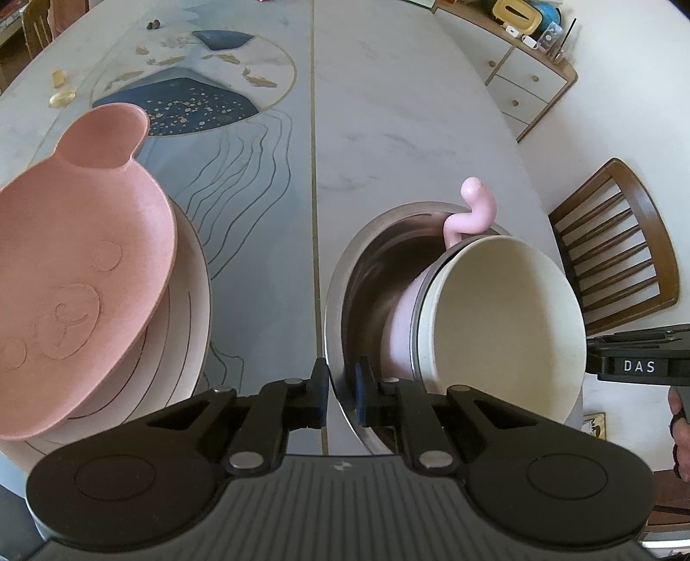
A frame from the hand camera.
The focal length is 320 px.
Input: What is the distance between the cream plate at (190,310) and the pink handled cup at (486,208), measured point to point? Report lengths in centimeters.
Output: 17.3
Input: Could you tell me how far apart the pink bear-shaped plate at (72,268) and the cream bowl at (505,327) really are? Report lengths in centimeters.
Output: 27.0
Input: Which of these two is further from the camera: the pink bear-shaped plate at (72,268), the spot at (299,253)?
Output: spot at (299,253)
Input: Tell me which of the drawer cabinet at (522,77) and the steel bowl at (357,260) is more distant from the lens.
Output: drawer cabinet
